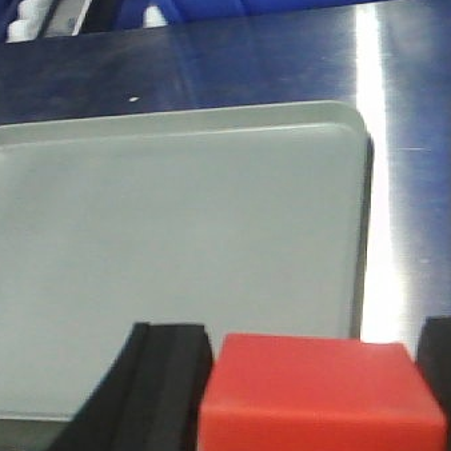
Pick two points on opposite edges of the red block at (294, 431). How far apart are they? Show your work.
Real span ≈ 3.3 cm
Edge pixels: (199, 431), (444, 431)
Span in pixels = 444 - 199 = 245 px
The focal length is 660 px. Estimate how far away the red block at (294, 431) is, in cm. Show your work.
Distance = focal length · real span / span in pixels = 660 · 3.3 / 245 = 8.9 cm
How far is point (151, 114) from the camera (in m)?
0.532
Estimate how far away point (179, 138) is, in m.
0.526
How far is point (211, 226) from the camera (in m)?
0.451
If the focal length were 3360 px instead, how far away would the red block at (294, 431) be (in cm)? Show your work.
Distance = focal length · real span / span in pixels = 3360 · 3.3 / 245 = 45.3 cm
